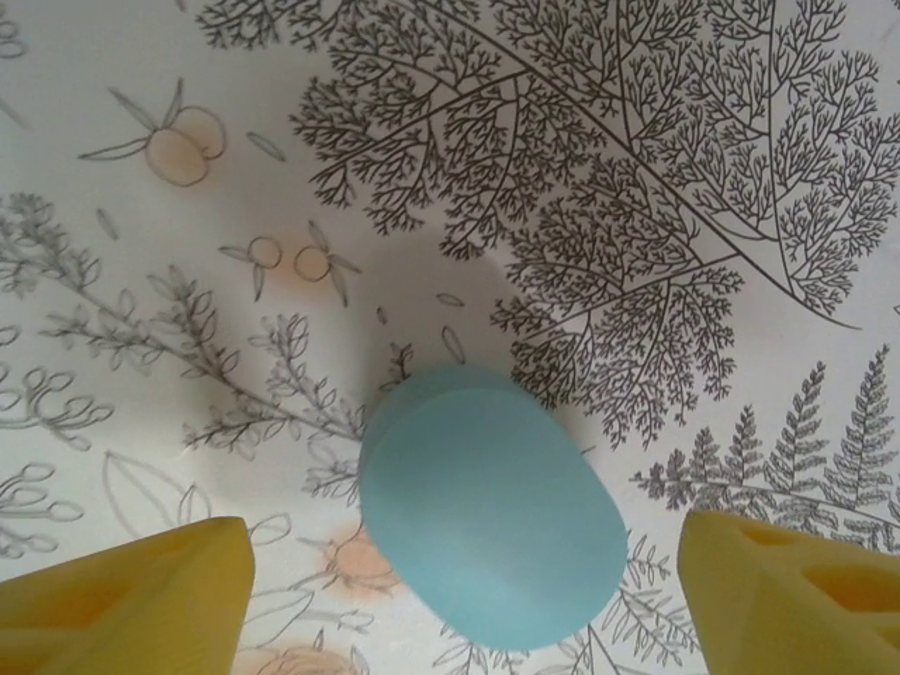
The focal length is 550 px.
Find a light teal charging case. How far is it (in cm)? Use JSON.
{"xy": [488, 512], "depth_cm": 9.7}
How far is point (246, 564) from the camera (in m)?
0.09
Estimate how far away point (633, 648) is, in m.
0.14
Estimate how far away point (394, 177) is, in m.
0.11
